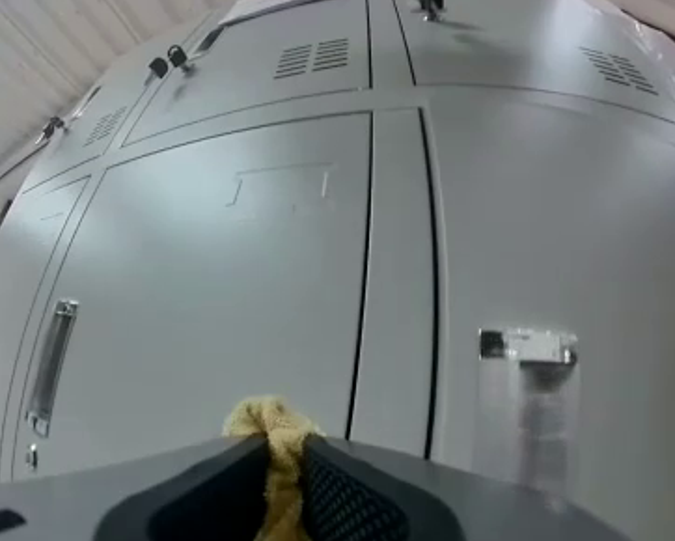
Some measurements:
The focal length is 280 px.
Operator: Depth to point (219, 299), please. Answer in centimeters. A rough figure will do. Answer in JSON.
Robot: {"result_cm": 14}
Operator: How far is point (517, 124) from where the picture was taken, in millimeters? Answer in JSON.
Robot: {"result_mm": 158}
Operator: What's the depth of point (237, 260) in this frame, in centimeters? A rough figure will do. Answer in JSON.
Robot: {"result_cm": 15}
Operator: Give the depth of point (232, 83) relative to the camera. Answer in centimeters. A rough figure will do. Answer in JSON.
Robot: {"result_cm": 24}
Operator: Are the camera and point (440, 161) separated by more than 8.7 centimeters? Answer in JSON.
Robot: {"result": true}
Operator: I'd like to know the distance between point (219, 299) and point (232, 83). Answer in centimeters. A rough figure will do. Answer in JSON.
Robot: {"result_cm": 23}
